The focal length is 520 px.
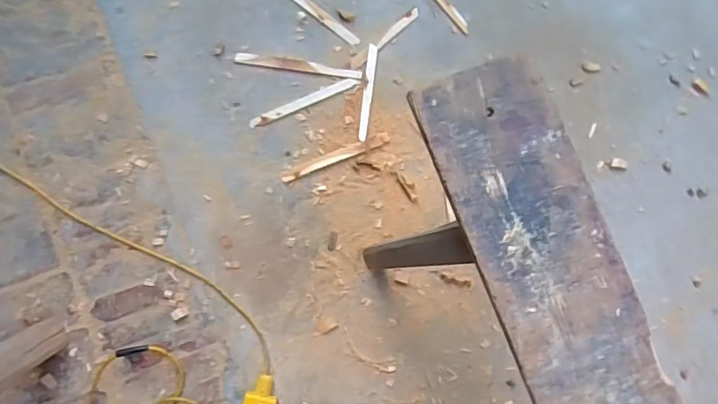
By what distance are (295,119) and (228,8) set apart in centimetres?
29.3

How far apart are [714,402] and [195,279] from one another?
1167 mm

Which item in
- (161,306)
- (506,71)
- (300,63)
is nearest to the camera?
(506,71)

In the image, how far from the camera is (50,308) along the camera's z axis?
103.8cm

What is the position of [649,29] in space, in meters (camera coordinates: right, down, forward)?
(0.700, -0.415, 1.245)

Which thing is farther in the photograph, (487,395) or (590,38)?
(590,38)

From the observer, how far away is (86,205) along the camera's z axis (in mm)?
1067

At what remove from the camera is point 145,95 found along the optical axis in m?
1.106

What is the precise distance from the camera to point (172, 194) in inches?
41.97

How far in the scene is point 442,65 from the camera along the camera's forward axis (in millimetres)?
1192

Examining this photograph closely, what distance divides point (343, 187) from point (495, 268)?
59.1 centimetres

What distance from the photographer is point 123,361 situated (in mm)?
1016

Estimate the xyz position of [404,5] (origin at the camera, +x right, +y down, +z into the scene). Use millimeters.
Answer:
(106, -458, 1207)

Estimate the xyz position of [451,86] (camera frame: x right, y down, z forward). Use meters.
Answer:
(0.102, -0.128, 0.572)

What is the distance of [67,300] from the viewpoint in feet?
3.418

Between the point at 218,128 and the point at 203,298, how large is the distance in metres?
0.356

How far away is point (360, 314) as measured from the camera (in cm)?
107.4

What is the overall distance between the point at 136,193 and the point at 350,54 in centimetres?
55.0

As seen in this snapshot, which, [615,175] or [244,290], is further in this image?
[615,175]

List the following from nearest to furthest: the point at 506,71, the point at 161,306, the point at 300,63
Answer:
the point at 506,71
the point at 161,306
the point at 300,63

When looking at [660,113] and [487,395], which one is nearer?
[487,395]

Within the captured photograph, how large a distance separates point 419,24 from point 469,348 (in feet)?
2.420

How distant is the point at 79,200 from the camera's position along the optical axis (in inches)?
41.97
